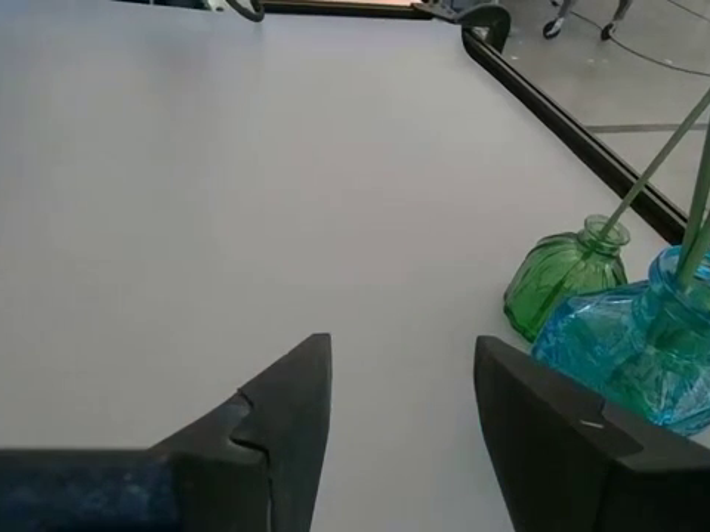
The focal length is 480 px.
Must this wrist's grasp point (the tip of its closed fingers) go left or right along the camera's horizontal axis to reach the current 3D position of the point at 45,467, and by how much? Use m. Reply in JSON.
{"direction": "left", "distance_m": 0.034}

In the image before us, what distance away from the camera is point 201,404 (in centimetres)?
24.4

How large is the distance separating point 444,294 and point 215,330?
15.1 cm

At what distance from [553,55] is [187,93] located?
136.44 inches

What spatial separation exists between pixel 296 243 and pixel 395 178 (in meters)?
0.122

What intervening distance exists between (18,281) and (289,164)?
20.6 cm

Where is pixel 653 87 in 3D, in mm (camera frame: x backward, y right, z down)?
(-3163, 2012, -1203)

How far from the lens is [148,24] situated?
532mm

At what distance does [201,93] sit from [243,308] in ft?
0.848

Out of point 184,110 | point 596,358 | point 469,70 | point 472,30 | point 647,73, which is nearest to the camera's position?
point 596,358

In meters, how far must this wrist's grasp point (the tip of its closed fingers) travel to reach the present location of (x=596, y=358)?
0.126

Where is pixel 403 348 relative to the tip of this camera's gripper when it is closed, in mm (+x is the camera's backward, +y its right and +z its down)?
(-180, 17, 31)

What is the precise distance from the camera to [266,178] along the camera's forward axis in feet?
1.246

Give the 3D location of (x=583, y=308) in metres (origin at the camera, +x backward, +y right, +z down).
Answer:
(-0.205, 0.100, 0.018)

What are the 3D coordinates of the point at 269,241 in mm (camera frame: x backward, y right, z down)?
(-332, -59, -17)

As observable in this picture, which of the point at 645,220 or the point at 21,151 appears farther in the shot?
the point at 645,220

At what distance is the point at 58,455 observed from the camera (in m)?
0.035

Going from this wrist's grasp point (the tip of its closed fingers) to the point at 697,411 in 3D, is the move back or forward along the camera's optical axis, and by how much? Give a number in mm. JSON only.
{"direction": "forward", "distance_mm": 70}

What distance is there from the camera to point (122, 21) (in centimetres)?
52.4

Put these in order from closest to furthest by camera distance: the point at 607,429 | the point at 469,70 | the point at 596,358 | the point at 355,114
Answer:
the point at 607,429, the point at 596,358, the point at 355,114, the point at 469,70

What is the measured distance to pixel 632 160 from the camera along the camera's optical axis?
2397 mm

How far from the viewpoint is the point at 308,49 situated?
554 mm

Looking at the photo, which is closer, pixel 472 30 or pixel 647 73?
pixel 472 30

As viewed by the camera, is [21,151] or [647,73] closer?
[21,151]

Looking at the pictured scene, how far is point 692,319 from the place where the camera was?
6.63 inches

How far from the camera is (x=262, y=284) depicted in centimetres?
30.5

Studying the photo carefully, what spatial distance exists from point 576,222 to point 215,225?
299mm
